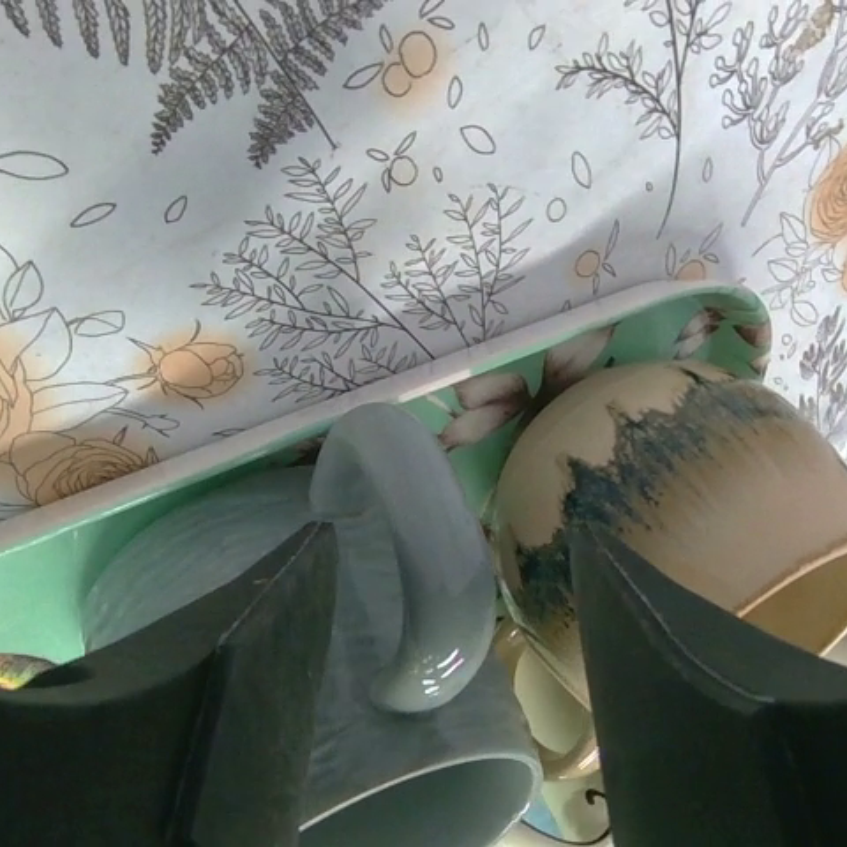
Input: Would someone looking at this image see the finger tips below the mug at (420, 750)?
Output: no
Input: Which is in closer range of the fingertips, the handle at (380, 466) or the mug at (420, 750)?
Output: the handle
